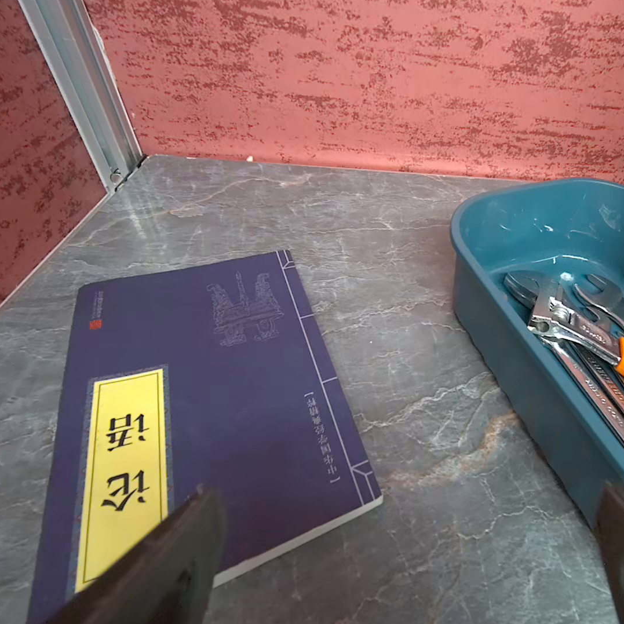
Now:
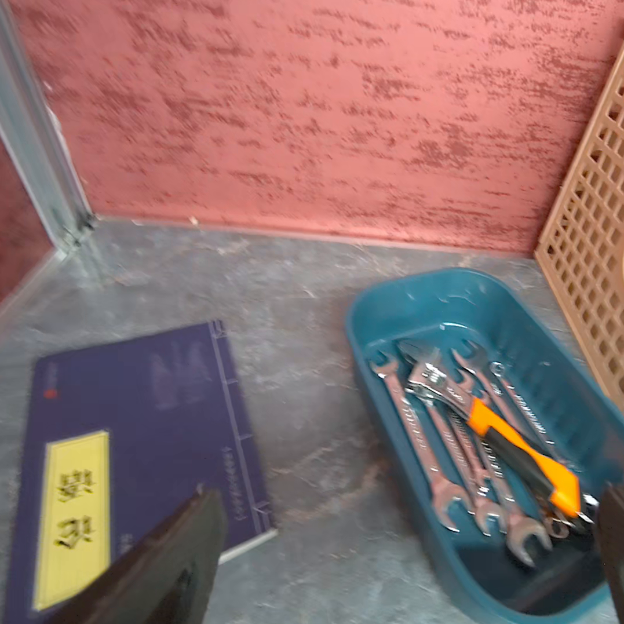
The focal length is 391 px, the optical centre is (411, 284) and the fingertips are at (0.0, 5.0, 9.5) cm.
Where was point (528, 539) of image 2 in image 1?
out of view
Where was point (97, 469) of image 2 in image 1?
[150, 412]
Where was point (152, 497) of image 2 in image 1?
[219, 450]
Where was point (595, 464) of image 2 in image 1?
out of view
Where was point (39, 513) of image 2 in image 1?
[80, 464]
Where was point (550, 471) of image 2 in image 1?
out of view
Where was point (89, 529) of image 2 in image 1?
[141, 486]
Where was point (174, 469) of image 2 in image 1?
[245, 415]
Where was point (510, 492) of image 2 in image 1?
out of view
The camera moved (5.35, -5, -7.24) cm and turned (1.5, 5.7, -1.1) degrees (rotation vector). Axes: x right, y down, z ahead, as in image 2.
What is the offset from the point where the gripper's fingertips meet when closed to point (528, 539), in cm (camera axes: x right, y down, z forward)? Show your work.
In image 1: out of view, so can't triangulate
Depth ≈ 27.5 cm
Right of the camera ≈ 8.3 cm
Down from the camera ≈ 16.9 cm
From the fingertips = (right, down, depth) - fingertips = (8.3, 16.9, 27.5) - (0.0, 5.0, 9.5) = (8.3, 11.9, 18.0) cm
Between the fingers? no
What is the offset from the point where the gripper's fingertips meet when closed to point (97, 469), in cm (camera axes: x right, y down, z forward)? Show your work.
In image 1: (150, 412)
Lens distortion: small, but non-square pixels can throw off triangulation
Depth ≈ 25.2 cm
Right of the camera ≈ -20.3 cm
Down from the camera ≈ 11.2 cm
From the fingertips = (right, down, depth) - fingertips = (-20.3, 11.2, 25.2) - (0.0, 5.0, 9.5) = (-20.3, 6.2, 15.7) cm
Between the fingers? no
